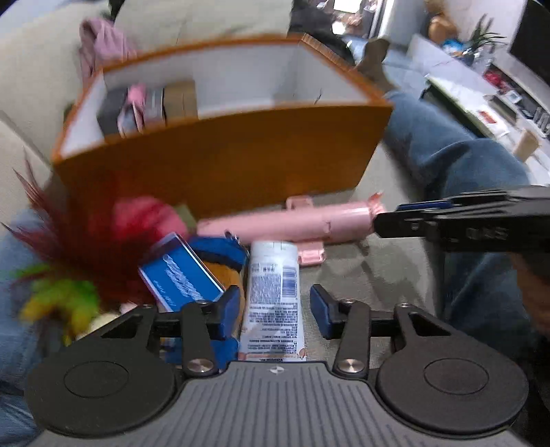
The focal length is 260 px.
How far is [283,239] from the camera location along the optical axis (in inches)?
8.93

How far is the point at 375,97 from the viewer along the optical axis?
0.22 metres

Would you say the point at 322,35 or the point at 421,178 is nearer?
the point at 421,178

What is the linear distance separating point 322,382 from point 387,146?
1.257ft

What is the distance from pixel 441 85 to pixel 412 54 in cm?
219.5

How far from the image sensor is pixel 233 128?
0.532 feet

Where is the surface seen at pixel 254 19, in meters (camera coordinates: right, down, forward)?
(-0.054, -0.441, 0.398)

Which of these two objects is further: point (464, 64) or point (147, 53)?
point (464, 64)

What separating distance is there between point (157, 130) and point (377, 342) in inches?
9.14

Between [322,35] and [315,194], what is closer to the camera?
[315,194]

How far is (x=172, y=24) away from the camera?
14.15 inches

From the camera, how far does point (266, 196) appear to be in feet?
0.81

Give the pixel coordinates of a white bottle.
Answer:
[273, 292]

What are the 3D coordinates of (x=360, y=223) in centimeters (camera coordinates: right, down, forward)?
(7.6, -0.6, 23.2)

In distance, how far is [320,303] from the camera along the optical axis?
4.36 inches

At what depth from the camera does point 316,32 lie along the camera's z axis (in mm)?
514

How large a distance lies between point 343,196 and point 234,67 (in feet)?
0.73

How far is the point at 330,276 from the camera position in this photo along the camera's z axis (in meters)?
0.23
